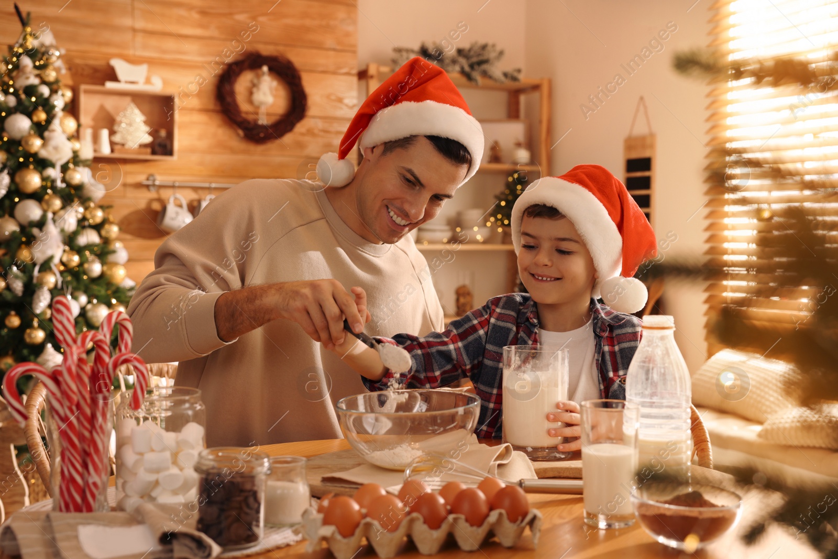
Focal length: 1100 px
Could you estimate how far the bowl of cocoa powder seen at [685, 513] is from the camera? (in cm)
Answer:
130.1
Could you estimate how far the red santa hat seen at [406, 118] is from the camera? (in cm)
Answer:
217.2
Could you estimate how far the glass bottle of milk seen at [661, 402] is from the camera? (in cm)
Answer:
165.6
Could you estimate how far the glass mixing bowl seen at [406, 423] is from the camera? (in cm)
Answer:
151.6
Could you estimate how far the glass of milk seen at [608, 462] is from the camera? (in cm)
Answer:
140.4
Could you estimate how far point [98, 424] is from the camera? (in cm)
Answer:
137.1
